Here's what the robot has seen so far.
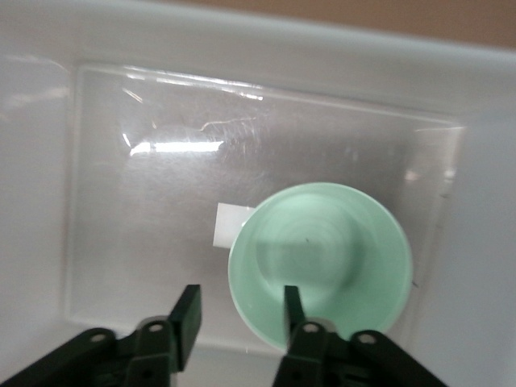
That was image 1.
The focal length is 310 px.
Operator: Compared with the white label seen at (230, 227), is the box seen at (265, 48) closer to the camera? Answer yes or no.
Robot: Yes.
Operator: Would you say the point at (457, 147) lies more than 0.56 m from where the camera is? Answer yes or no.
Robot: No.
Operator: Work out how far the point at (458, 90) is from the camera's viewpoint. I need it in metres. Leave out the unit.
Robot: 0.179
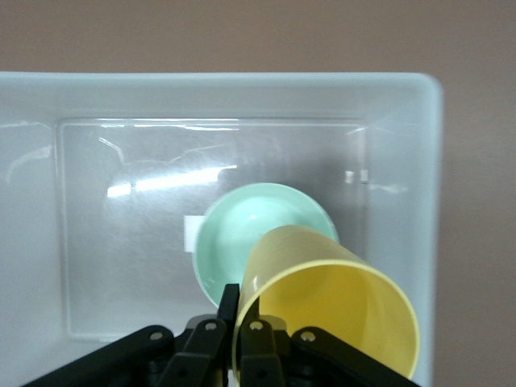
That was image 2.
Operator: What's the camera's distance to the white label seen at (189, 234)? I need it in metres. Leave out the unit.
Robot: 0.303
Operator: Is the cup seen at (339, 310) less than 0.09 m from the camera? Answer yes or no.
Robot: No.
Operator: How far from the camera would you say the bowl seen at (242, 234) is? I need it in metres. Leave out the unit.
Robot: 0.299
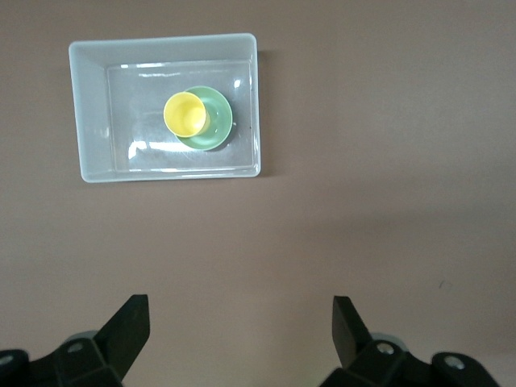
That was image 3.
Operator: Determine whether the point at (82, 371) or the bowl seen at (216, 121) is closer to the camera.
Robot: point at (82, 371)
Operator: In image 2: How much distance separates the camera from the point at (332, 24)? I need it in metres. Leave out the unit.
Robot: 0.292
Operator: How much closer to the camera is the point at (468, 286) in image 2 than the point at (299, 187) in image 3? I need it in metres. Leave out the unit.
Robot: 0.338
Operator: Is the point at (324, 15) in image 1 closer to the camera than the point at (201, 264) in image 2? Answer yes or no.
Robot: Yes.
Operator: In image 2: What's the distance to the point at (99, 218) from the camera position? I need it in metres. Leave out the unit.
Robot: 0.300
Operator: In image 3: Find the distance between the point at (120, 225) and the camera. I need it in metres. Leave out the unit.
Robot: 0.663
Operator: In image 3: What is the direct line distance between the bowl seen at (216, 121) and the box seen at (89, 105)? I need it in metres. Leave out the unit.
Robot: 0.235
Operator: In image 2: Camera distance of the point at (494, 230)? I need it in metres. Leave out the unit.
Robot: 0.306
